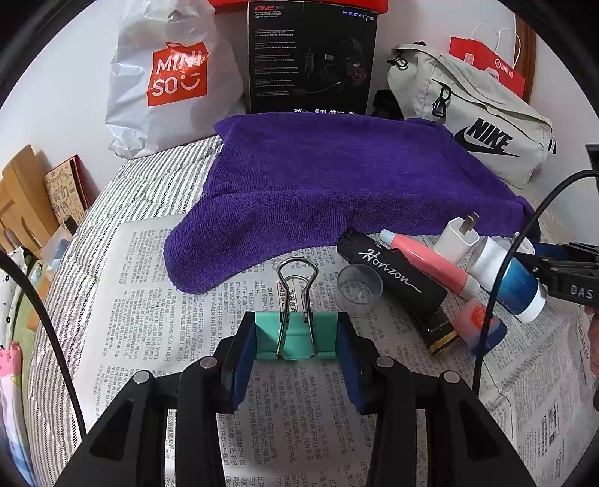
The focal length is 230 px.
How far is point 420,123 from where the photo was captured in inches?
11.52

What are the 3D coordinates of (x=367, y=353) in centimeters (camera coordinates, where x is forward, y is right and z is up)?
(7.9, 2.7, -3.5)

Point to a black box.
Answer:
[311,56]

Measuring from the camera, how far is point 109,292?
130 mm

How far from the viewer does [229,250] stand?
14.1 centimetres

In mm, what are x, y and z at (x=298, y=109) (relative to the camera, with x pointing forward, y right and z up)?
(337, 5, 260)

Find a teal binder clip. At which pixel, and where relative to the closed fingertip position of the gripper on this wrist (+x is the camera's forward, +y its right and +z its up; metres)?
(296, 335), offset (-0.023, 0.000, -0.002)

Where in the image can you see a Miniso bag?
[168, 75]

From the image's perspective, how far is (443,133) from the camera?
0.274 meters

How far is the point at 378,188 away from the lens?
0.678 feet

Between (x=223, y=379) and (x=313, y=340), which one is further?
(x=313, y=340)

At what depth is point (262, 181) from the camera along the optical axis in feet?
0.627

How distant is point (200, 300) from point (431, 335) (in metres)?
0.141

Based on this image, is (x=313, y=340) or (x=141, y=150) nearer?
(x=313, y=340)

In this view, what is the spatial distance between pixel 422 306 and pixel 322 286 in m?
0.063

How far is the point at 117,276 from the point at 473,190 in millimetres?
397

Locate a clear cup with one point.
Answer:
(357,288)

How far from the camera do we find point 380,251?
13.7cm

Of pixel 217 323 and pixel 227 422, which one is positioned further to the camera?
pixel 217 323

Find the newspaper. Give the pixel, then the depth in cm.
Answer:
[142, 300], 12.9 cm

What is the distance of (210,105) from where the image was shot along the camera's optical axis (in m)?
0.258

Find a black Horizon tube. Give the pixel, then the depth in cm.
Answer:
[397, 277], 12.4 cm

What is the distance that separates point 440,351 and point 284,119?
12.18 inches
